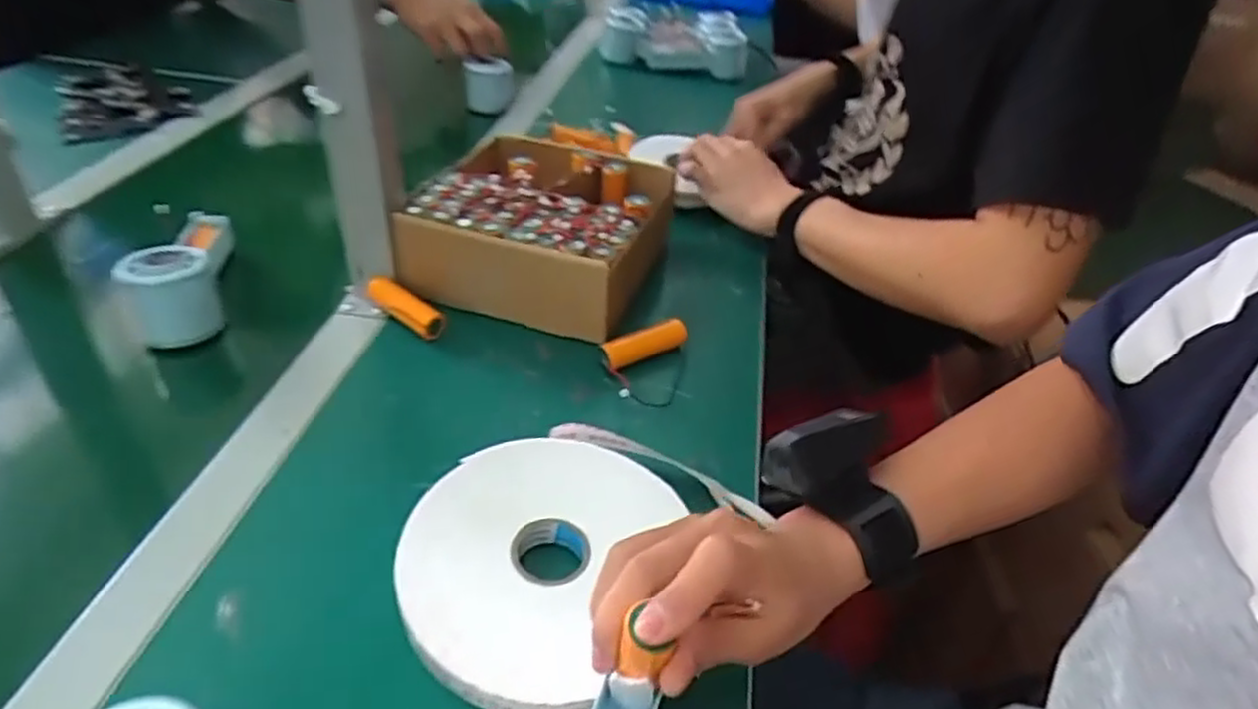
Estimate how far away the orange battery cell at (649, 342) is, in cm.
57.3
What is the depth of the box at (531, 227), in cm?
65.2
